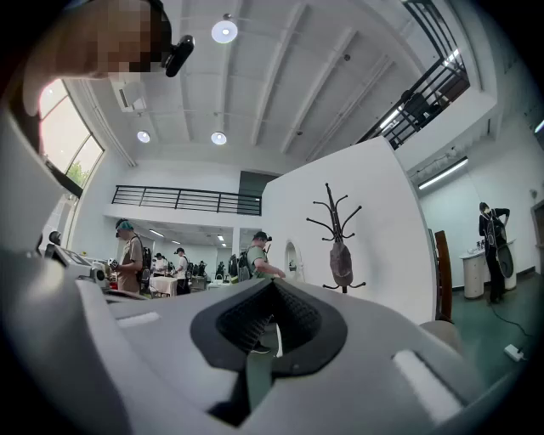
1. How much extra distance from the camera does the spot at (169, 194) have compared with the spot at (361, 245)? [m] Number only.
3.22
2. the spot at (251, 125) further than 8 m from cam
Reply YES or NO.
NO.
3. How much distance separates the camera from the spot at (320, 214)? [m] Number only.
1.45
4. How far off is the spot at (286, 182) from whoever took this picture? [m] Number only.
2.62
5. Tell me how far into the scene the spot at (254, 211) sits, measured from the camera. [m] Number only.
4.89
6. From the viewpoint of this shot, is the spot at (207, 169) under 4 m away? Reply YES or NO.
NO.
